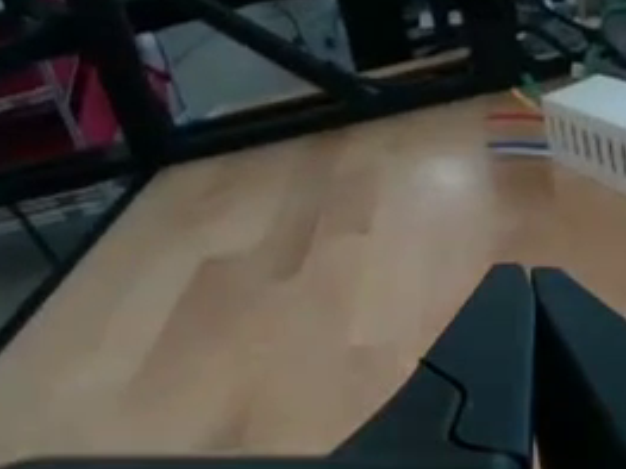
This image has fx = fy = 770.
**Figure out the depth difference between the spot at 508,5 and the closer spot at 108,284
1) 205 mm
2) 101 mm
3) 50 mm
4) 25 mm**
2)

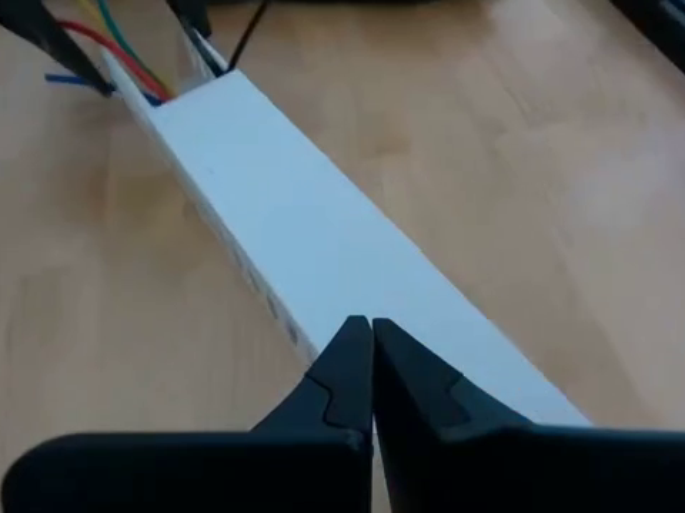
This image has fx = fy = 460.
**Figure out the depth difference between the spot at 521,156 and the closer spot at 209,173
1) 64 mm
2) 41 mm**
1)

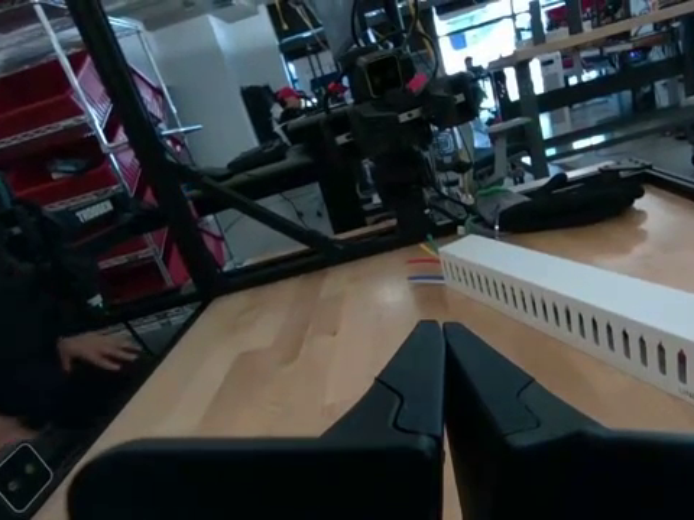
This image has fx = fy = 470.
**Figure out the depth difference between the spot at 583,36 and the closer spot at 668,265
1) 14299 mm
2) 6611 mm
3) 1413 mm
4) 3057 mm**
3)

